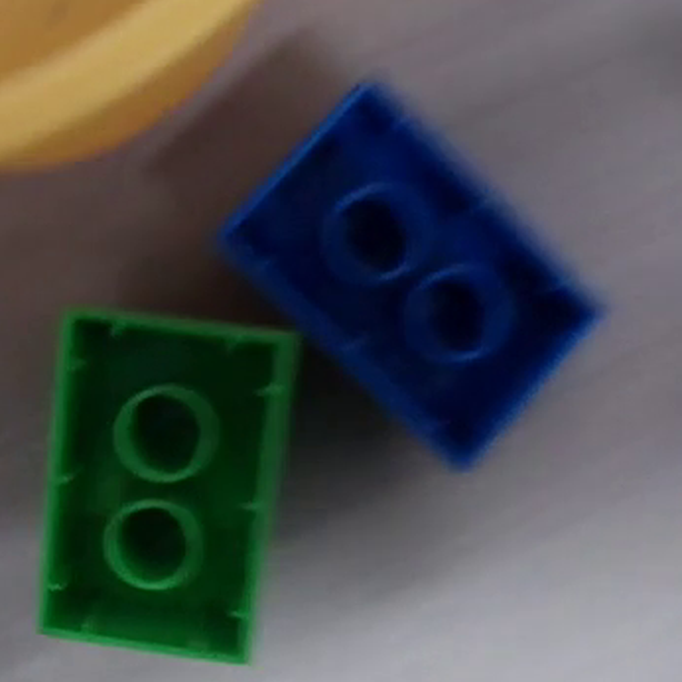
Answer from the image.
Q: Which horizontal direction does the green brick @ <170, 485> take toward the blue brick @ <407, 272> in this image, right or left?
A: right
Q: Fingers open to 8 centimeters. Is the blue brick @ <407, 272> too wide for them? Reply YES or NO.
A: NO
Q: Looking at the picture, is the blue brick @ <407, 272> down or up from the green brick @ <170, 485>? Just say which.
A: up
